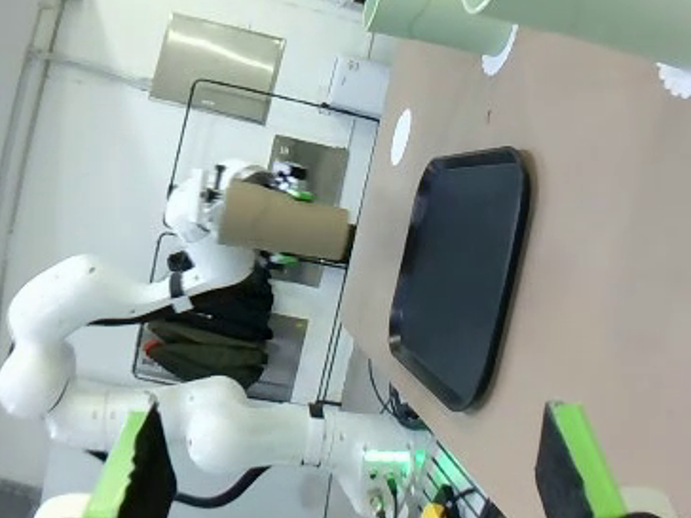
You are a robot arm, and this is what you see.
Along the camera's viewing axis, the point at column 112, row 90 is 427.3 cm out.
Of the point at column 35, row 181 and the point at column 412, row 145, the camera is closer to the point at column 412, row 145.
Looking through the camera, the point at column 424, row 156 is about 97.2 cm away.
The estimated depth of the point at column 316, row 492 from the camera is 467.8 cm.
